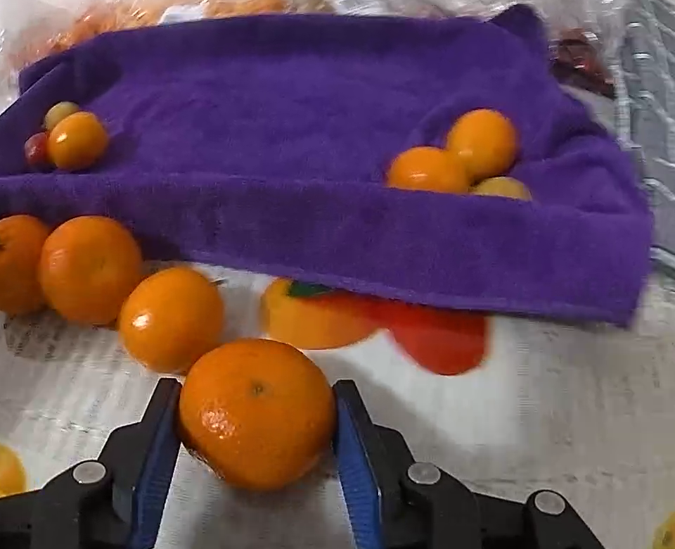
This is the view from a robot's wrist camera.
sensor-to-orange at (257, 414) distance - 4 inches
depth margin the purple towel at (282, 99) over the spot at (147, 379) - 5 inches
3D dist the orange at (257, 414) to the purple towel at (282, 99) - 8 inches
the spot at (472, 359) range from camera - 5 inches
nearer of the spot at (526, 69) and the spot at (445, 60) - the spot at (526, 69)
the spot at (472, 359) distance from the spot at (294, 424) - 3 inches
the spot at (436, 38) distance to camera - 11 inches
the spot at (147, 379) distance from the spot at (526, 69) - 11 inches
